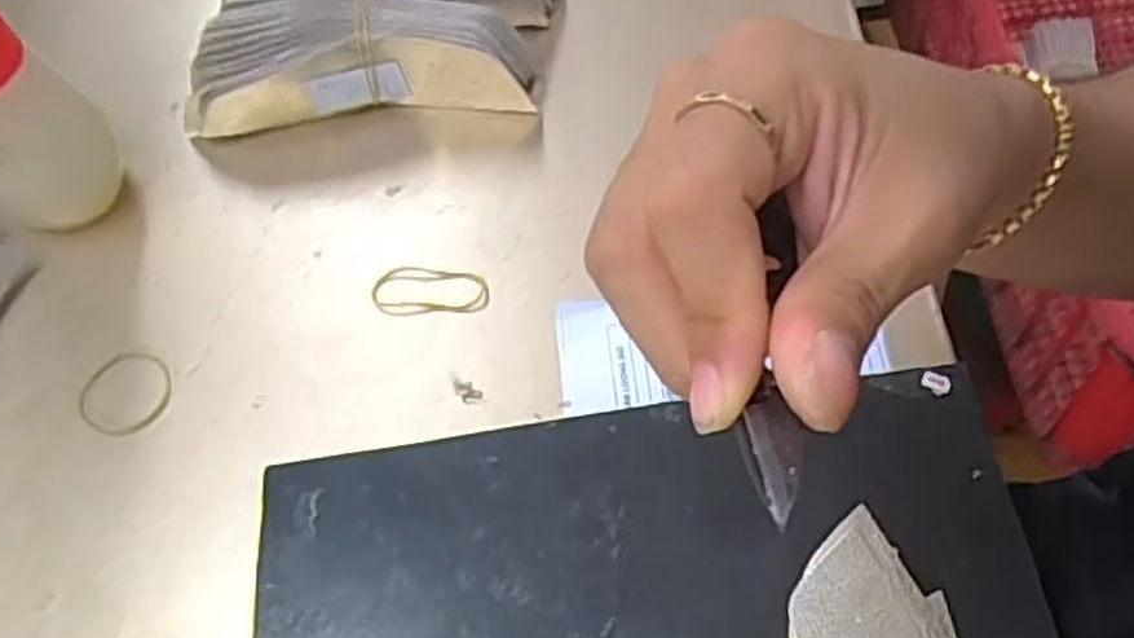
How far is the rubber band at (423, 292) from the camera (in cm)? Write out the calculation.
Edge pixels: (370, 291), (490, 291)
Real span ≈ 6.0 cm
Apparent span = 490 - 370 = 120 px
Focal length ≈ 960 px
Depth = focal length × real span / apparent span = 960 × 6.0 / 120 = 48.0 cm
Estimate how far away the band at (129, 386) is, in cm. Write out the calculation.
Edge pixels: (78, 393), (172, 393)
Real span ≈ 4.5 cm
Apparent span = 172 - 78 = 94 px
Depth = focal length × real span / apparent span = 960 × 4.5 / 94 = 46.0 cm
